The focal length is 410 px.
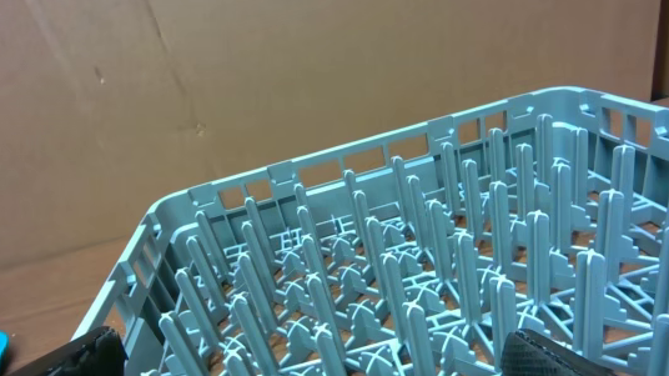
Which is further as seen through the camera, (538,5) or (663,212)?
(538,5)

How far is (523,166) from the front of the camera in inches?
16.32

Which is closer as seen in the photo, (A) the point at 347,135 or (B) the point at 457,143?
(B) the point at 457,143

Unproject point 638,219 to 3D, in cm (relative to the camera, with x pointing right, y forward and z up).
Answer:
(27.0, 37.2, -2.8)

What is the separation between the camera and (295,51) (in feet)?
1.799

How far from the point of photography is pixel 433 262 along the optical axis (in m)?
0.390

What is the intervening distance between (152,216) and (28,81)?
30.8cm

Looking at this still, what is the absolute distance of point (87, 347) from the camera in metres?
0.077

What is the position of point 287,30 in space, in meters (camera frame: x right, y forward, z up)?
(-0.062, 0.536, 0.207)

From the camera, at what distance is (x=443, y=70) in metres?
0.576

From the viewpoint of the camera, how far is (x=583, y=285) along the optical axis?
233 mm

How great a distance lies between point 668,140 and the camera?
347mm

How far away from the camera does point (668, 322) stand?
0.658 ft

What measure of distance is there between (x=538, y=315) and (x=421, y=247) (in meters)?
0.127

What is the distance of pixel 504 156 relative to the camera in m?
0.478

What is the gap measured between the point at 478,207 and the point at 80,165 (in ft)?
1.813

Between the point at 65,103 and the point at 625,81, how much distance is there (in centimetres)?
79.7

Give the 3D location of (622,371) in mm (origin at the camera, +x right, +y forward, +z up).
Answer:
(180, 258, -115)

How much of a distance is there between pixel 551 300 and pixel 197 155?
1.581 feet

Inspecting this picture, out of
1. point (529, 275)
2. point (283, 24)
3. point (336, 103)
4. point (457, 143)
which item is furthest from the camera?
point (336, 103)

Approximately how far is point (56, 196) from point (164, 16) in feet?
1.067

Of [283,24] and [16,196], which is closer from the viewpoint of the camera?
[283,24]

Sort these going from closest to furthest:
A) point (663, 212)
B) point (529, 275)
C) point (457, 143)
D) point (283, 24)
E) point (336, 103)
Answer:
point (529, 275), point (663, 212), point (457, 143), point (283, 24), point (336, 103)
